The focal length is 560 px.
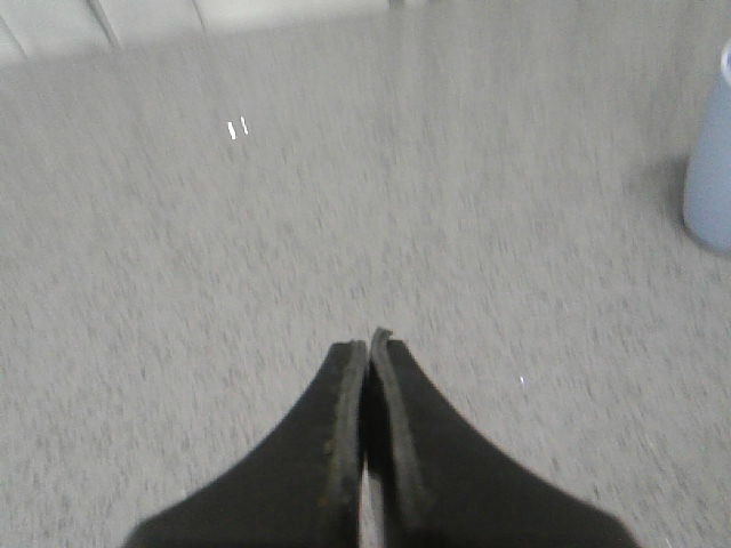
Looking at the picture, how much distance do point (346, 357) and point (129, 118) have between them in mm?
465

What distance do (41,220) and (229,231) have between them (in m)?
0.145

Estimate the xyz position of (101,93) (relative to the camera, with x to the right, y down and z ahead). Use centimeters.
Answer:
(-25.1, -14.7, 53.5)

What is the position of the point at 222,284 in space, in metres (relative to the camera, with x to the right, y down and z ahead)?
(-0.093, 0.023, 0.361)

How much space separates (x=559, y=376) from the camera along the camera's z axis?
299 mm

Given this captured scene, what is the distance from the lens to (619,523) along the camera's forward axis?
0.060 meters

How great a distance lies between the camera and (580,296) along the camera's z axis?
33.3 centimetres

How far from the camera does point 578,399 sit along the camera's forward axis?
0.289 m

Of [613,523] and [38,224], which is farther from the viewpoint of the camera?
[38,224]

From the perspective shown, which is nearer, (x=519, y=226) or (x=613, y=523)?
(x=613, y=523)

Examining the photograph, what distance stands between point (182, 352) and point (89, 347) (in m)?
0.057

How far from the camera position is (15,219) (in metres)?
0.421

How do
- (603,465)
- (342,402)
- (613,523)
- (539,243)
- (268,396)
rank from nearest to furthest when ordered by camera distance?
1. (613,523)
2. (342,402)
3. (603,465)
4. (268,396)
5. (539,243)

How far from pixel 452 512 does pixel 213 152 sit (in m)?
0.434

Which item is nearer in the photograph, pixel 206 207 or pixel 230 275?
pixel 230 275

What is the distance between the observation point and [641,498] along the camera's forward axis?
0.254 meters

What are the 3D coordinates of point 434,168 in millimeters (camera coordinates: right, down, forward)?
(52, -61, 425)

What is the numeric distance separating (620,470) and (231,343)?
0.214m

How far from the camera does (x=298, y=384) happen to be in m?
0.307

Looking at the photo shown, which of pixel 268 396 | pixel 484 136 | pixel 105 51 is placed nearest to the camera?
pixel 268 396

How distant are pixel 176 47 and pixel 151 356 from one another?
1.240 ft

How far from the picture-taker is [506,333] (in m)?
0.319

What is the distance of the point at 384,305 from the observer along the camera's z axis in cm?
34.0
